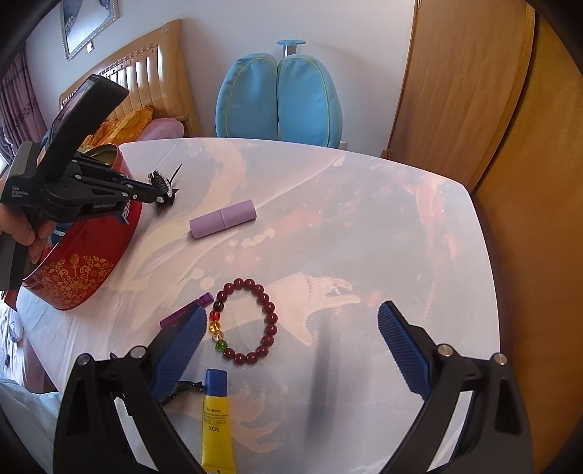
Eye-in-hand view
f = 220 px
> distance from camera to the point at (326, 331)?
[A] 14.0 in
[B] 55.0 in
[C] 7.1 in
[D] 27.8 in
[C]
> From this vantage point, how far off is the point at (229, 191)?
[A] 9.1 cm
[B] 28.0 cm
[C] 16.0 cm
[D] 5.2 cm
[B]
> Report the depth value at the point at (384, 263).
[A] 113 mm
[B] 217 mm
[B]
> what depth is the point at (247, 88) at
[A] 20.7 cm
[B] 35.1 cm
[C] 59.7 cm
[C]
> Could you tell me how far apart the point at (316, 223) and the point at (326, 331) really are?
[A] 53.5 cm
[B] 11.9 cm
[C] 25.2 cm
[B]
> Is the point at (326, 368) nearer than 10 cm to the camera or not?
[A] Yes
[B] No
[B]
